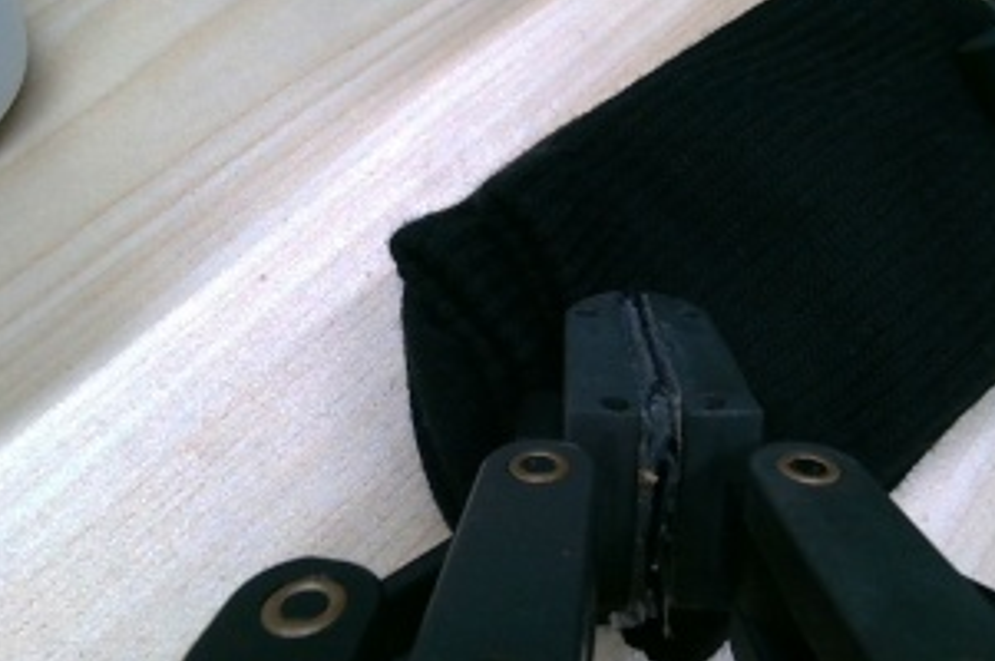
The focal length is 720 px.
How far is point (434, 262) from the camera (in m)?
0.098
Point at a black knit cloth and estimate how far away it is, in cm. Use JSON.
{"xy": [795, 186], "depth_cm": 12.1}
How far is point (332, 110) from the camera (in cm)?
13.8
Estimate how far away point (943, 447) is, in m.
0.121
